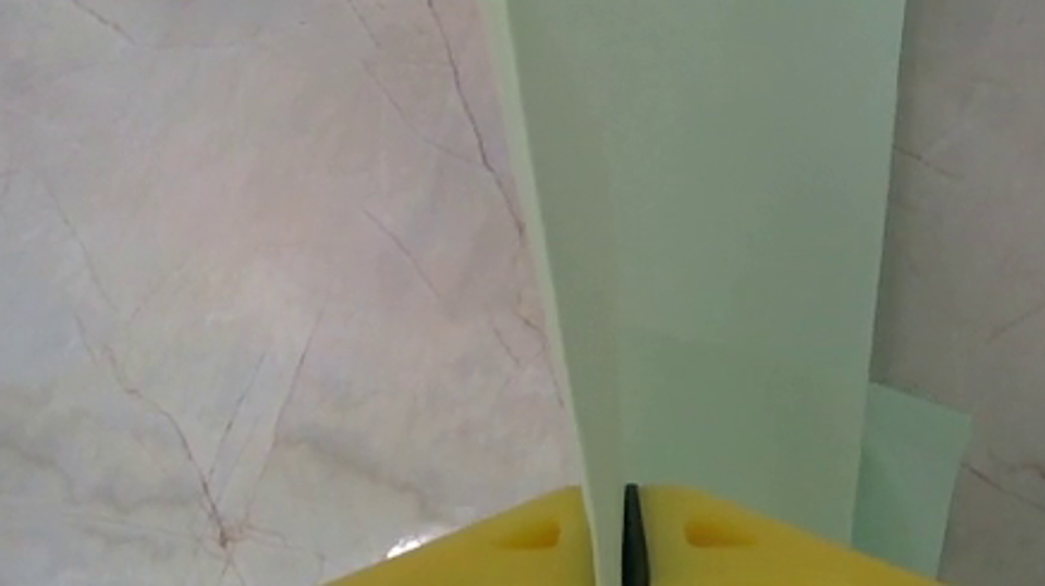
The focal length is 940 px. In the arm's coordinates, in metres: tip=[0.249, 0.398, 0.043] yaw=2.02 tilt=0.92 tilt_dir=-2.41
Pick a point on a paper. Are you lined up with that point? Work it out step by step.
Paper: at (917, 438)
Going straight down, the gripper lands at: (712, 544)
Error right in the image: about 0.026 m
Error up in the image: about 0.011 m
Image right, in the arm's axes = (cos(yaw), sin(yaw)) = (cos(2.02), sin(2.02)) = (-0.434, 0.901)
Image up, in the arm's axes = (-sin(yaw), cos(yaw)) = (-0.901, -0.434)
Move = error right * image right + error up * image up = 0.026 * (-0.434, 0.901) + 0.011 * (-0.901, -0.434) = (-0.021, 0.019) m
New position = tip + move = (0.249, 0.398) + (-0.021, 0.019) = (0.228, 0.417) m
Distance to move = sqrt((-0.021)^2 + 0.019^2) = 0.028 m
Lined up (within 0.02 m)? 0.028 >= 0.02, so no
